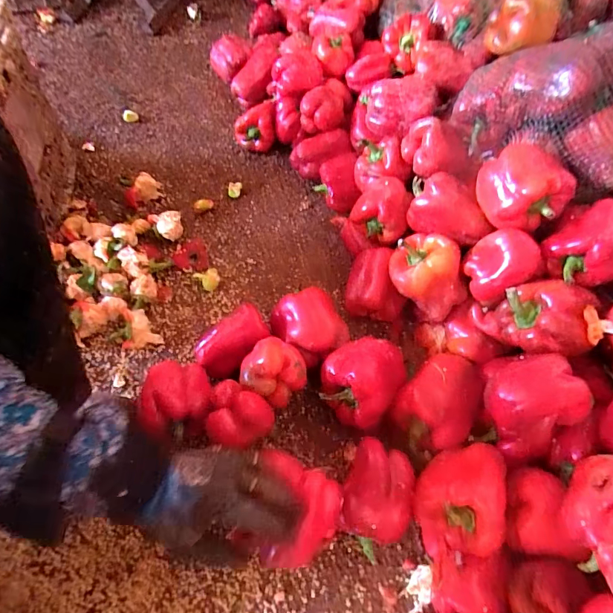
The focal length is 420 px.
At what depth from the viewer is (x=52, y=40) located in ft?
3.800

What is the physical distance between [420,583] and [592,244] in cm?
44.9

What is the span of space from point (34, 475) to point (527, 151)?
64.4 cm

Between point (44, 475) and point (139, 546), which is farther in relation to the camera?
point (139, 546)

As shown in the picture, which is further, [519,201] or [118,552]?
[519,201]

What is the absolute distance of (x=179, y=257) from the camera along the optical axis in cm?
71.9

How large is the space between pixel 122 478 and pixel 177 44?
1.213 metres

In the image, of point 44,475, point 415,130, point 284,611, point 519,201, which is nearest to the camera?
point 44,475

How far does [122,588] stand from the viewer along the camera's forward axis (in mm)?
463

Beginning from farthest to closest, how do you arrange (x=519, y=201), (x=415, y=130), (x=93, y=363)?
1. (x=415, y=130)
2. (x=93, y=363)
3. (x=519, y=201)

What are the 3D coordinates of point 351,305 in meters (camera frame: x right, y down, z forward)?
(0.073, -0.001, 0.677)

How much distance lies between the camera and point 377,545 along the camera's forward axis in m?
0.505

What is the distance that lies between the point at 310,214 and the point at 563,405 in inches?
21.00

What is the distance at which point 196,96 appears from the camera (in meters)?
1.061

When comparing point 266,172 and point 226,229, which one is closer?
point 226,229

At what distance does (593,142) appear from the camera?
1.831 feet

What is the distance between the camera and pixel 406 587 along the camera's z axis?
0.484 metres

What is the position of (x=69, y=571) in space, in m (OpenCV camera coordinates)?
(-0.272, 0.304, 0.469)

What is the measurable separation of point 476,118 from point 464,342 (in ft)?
1.078

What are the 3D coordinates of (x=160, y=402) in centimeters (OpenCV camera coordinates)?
(-17.9, 11.6, 50.2)

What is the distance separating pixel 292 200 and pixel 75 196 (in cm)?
41.7

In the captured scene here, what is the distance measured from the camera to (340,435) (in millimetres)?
576

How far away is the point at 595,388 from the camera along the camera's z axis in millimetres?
543
